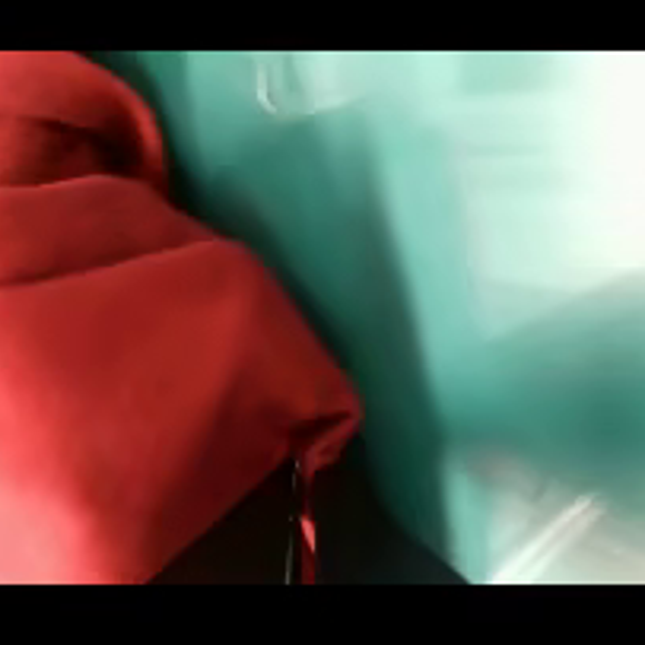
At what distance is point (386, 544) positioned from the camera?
139 mm

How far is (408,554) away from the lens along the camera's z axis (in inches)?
5.33

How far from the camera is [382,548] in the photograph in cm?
13.8

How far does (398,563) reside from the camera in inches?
5.17
